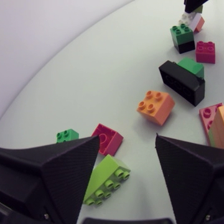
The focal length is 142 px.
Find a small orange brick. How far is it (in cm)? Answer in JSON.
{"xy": [155, 106], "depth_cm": 15.3}
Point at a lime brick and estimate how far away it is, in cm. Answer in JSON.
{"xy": [106, 180], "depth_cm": 12.3}
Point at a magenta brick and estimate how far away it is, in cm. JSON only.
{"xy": [107, 139], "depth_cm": 16.4}
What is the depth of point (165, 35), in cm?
27.5
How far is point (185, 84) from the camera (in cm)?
14.9
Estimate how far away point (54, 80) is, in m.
0.37
